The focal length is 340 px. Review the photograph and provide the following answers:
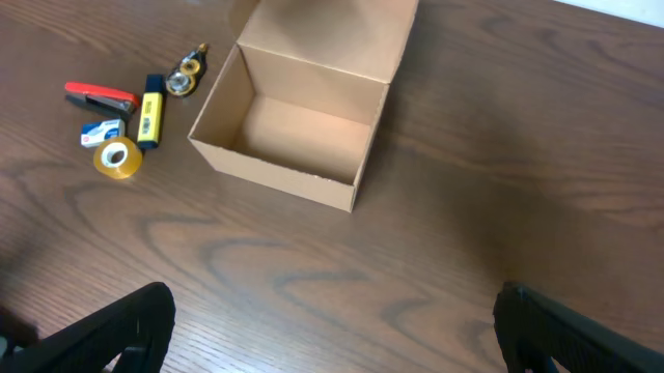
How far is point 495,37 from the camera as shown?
20.72 inches

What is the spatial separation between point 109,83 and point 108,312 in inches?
21.52

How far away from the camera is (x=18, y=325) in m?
0.394

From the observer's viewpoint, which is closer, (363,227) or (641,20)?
(363,227)

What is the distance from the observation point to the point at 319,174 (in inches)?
17.84

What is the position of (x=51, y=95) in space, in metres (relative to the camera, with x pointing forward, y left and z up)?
(0.497, 0.414, 0.133)

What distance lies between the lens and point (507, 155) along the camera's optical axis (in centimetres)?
46.0

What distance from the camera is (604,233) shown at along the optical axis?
0.423 m

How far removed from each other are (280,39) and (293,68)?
0.036 m

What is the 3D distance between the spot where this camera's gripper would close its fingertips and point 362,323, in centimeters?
32.6

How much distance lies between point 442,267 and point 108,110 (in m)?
0.505

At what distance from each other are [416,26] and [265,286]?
1.488 ft

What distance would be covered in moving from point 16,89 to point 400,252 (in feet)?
1.999

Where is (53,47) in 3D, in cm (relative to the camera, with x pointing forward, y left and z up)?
(52.7, 43.5, 21.8)

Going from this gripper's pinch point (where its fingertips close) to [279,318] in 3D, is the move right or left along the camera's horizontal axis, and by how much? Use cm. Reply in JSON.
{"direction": "left", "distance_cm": 5.8}

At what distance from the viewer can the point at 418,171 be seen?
0.454 metres

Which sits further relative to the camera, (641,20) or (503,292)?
(641,20)

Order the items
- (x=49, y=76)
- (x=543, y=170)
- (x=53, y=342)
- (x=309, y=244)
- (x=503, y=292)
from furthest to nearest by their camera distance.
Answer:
(x=49, y=76) > (x=543, y=170) > (x=309, y=244) > (x=503, y=292) > (x=53, y=342)

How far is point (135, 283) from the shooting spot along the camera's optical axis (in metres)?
0.409

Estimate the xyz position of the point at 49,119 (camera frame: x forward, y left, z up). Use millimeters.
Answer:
(484, 406, 95)

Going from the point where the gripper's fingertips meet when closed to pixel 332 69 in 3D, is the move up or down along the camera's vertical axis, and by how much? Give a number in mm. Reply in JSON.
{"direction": "up", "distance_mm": 168}

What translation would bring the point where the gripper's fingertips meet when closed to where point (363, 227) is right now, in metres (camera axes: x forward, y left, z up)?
(0.335, -0.044, -0.020)

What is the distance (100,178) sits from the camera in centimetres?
45.4

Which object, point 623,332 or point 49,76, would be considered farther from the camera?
point 49,76

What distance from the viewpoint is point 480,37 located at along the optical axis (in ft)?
1.728

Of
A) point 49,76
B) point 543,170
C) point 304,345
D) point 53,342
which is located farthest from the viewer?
point 49,76

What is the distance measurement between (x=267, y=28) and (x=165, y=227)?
280mm
